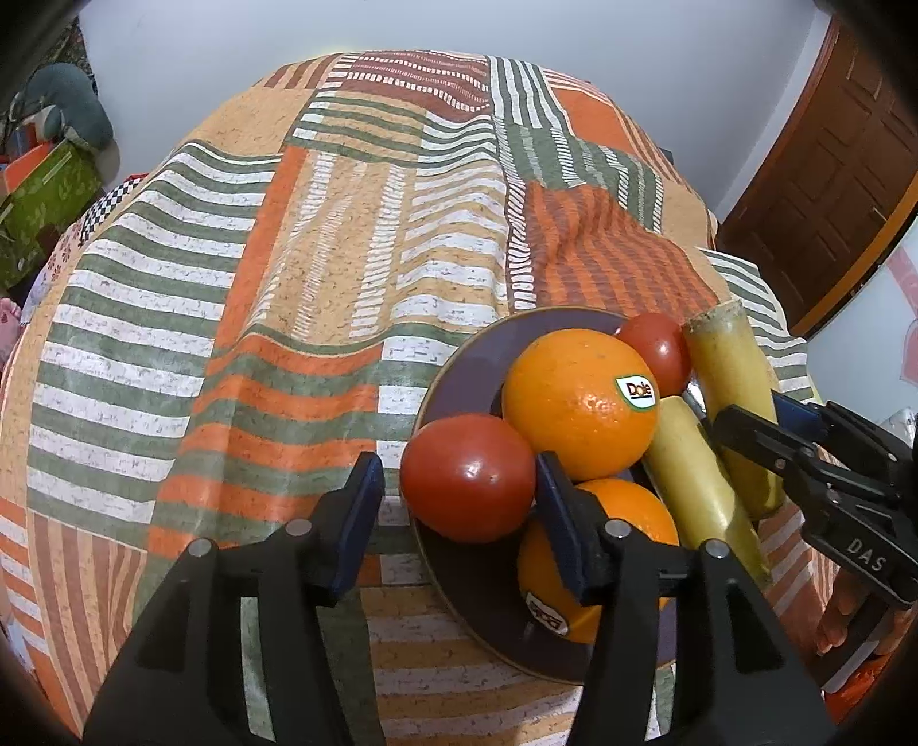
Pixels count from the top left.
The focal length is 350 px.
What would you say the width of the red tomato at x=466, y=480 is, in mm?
Roughly 42mm.
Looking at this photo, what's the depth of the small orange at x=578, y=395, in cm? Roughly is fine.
Roughly 12cm.
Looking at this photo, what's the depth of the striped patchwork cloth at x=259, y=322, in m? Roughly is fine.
Roughly 0.15m.
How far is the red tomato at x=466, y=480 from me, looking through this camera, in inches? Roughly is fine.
Roughly 4in.
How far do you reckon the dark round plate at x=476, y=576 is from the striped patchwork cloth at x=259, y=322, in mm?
Roughly 150mm.
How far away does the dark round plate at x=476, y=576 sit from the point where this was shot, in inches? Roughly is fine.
Roughly 4in.
